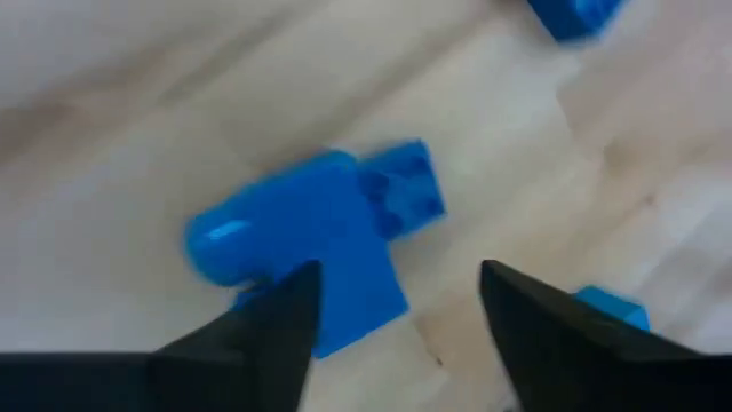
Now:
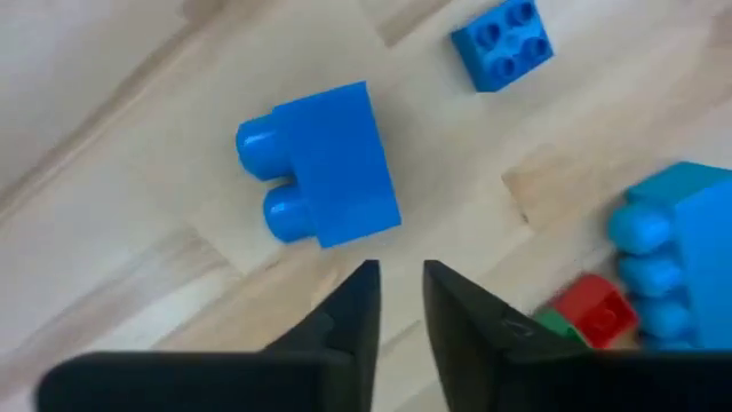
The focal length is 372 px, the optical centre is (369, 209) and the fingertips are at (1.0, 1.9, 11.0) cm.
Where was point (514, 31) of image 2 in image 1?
[403, 185]
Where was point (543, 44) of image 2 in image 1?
[435, 204]
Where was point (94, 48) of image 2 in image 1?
out of view
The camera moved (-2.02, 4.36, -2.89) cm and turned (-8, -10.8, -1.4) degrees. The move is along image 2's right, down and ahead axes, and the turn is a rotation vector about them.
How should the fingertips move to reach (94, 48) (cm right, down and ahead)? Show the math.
Match in image 1: out of view, so can't triangulate
Depth ≈ 15.4 cm
Right of the camera ≈ -11.6 cm
Down from the camera ≈ -6.8 cm
From the fingertips = (right, down, depth) - fingertips = (-11.6, -6.8, 15.4) - (1.0, 1.9, 11.0) = (-12.6, -8.7, 4.4) cm
Between the fingers? no
